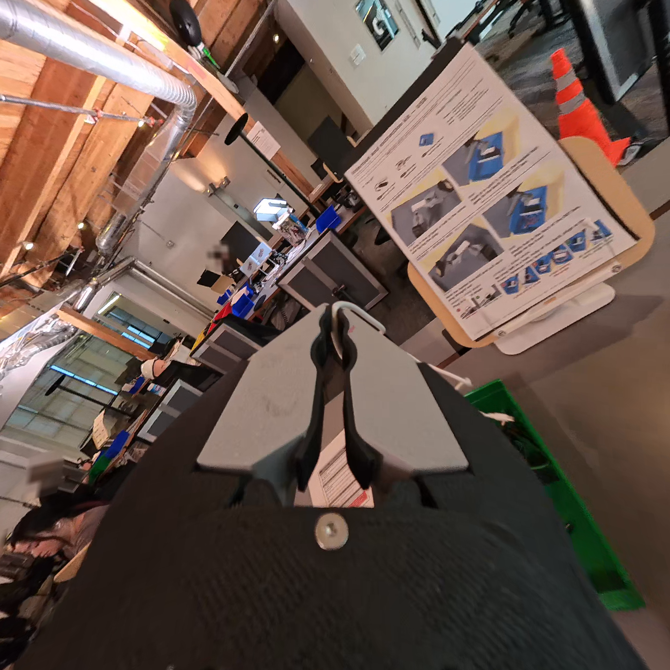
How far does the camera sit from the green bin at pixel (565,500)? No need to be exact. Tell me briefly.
Roughly 428 millimeters from the viewpoint.

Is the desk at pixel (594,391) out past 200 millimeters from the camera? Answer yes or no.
Yes

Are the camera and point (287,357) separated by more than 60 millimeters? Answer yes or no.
Yes

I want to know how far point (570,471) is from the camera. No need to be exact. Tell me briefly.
445 millimeters from the camera.

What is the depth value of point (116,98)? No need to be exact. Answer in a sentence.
It's about 3813 millimeters away.

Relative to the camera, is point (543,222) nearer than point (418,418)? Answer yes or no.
No

